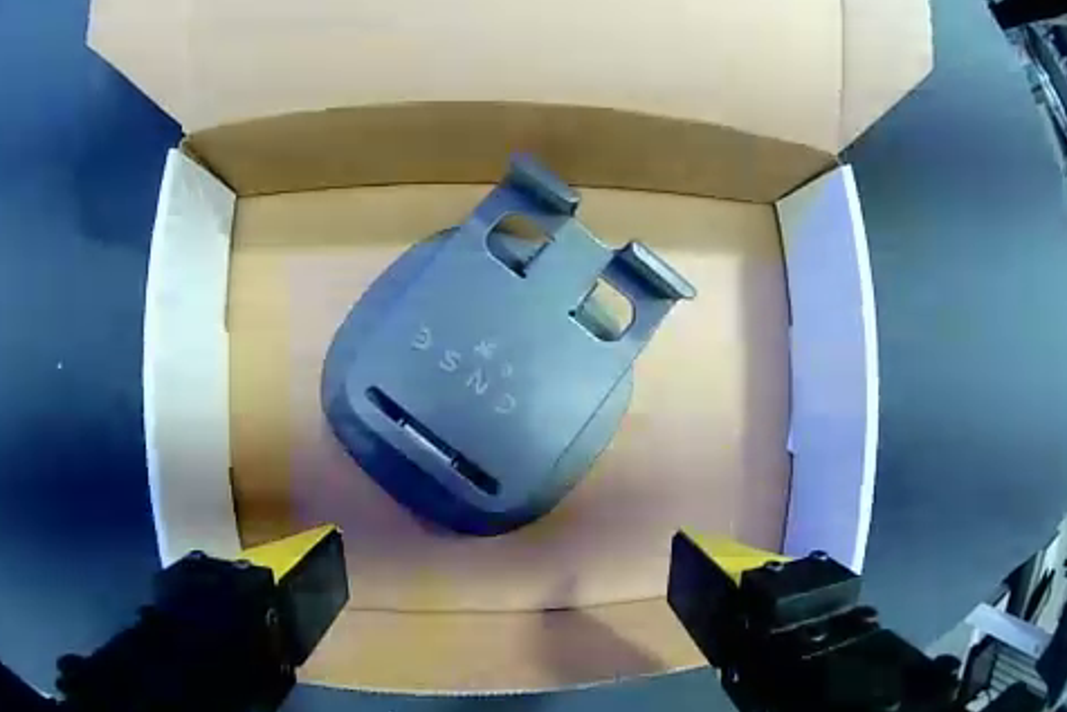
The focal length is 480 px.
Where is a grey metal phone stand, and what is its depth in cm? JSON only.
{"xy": [472, 403], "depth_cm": 11.2}
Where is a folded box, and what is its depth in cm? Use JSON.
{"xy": [194, 380], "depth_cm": 11.8}
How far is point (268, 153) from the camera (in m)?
0.11
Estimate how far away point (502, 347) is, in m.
0.11
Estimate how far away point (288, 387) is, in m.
0.13
